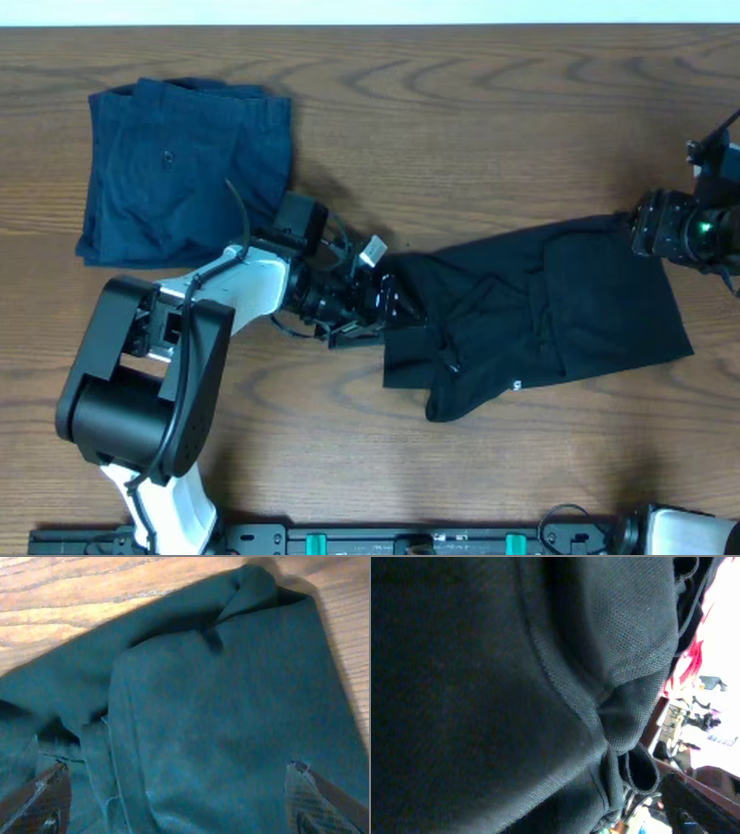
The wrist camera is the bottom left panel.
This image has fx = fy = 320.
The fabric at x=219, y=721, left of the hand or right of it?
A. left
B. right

B

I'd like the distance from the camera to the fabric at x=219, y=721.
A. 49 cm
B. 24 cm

B

